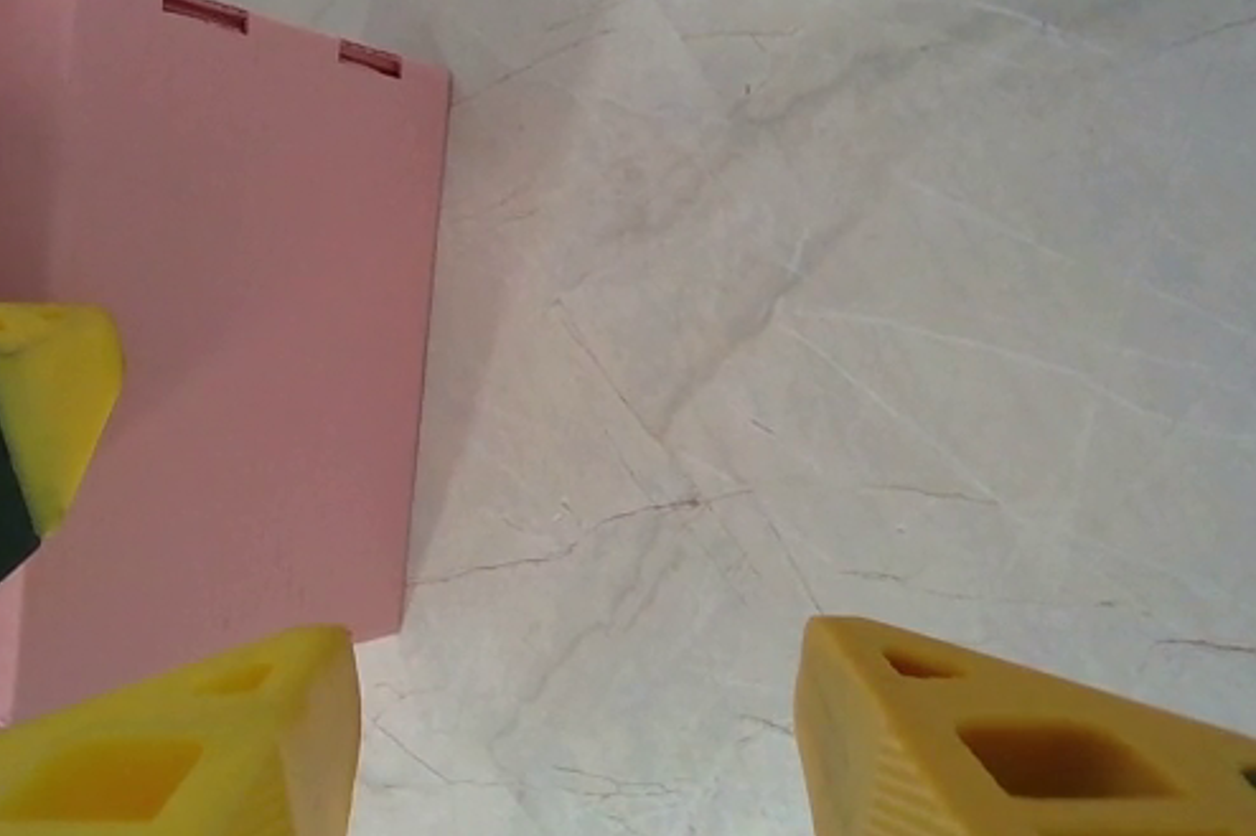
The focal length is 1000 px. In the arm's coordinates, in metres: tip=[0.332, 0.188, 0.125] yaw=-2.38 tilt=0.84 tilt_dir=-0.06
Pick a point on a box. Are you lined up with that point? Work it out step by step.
Box: at (189, 349)
Going straight down, the gripper lands at: (947, 549)
Gap right in the image ≈ -0.132 m
Gap up in the image ≈ 0.039 m
Image right, in the arm's axes = (cos(yaw), sin(yaw)) = (cos(-2.38), sin(-2.38)) = (-0.724, -0.690)
Image up, in the arm's axes = (-sin(yaw), cos(yaw)) = (0.690, -0.724)
Move = gap right * image right + gap up * image up = -0.132 * (-0.724, -0.690) + 0.039 * (0.690, -0.724) = (0.122, 0.063) m
Goal = tip + move = (0.332, 0.188) + (0.122, 0.063) = (0.454, 0.251) m
Length of the move = sqrt(0.122^2 + 0.063^2) = 0.137 m
Lined up (within 0.02 m)? 0.137 >= 0.02, so no
